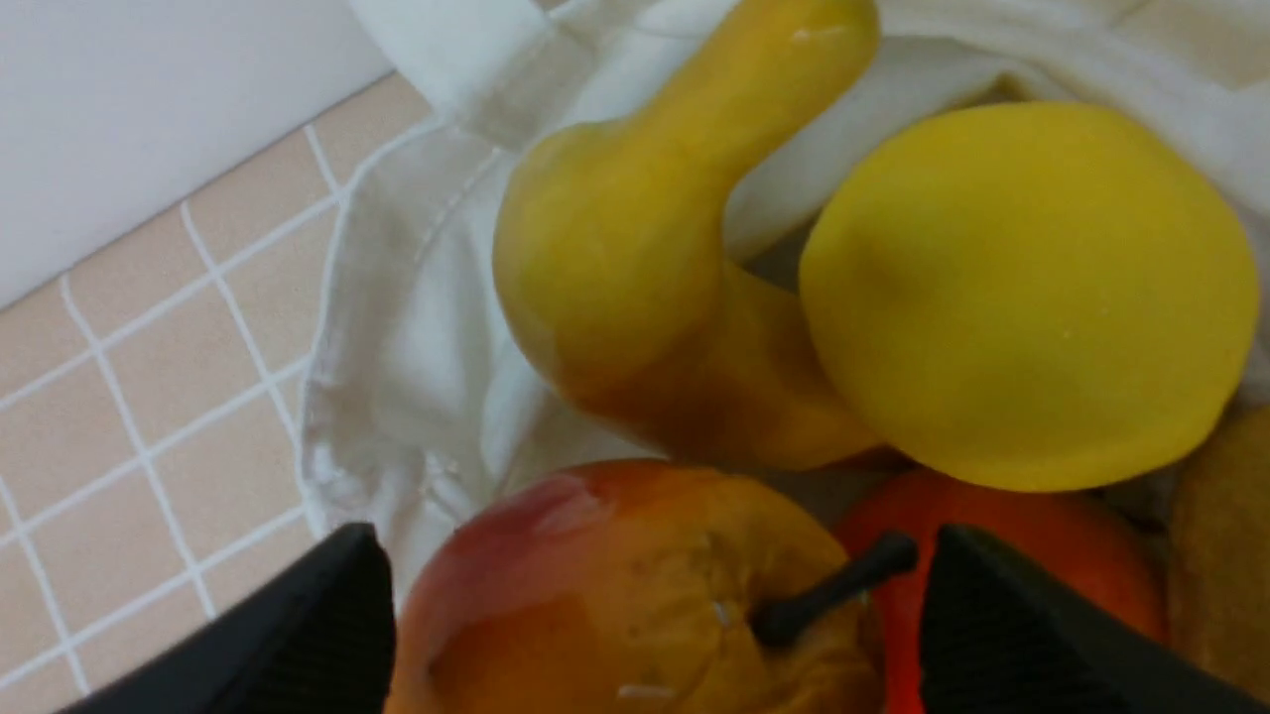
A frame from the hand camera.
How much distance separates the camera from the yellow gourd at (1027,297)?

13.6cm

